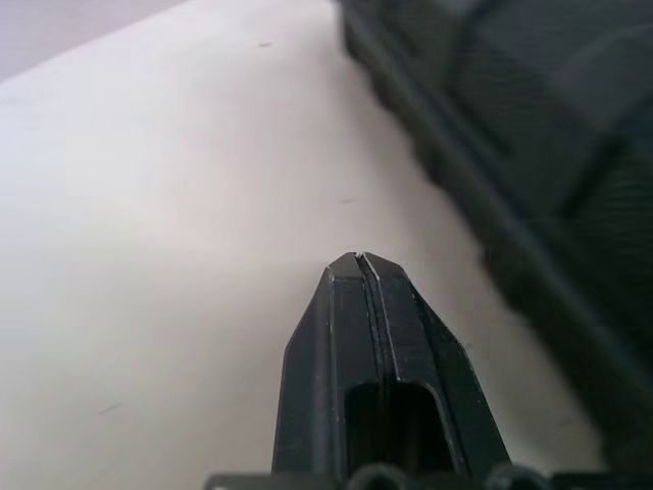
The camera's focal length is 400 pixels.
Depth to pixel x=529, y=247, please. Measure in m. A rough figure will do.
~0.08 m

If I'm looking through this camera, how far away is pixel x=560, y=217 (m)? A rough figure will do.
~0.07 m

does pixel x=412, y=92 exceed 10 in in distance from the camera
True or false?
False

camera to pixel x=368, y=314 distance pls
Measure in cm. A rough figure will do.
~7 cm

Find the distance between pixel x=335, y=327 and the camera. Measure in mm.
~65 mm

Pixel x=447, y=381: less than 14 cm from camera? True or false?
True

